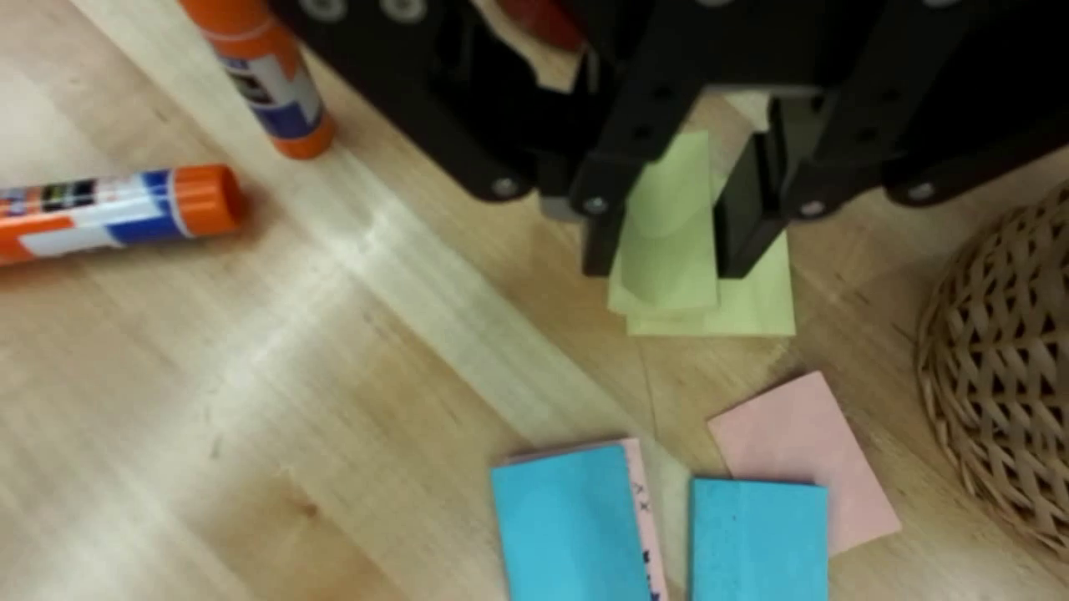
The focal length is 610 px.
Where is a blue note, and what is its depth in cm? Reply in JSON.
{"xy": [562, 495], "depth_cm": 18.0}
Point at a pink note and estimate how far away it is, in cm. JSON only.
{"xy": [785, 436], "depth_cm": 19.0}
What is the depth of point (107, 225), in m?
0.175
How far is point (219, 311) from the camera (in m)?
0.192
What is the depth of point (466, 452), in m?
0.188
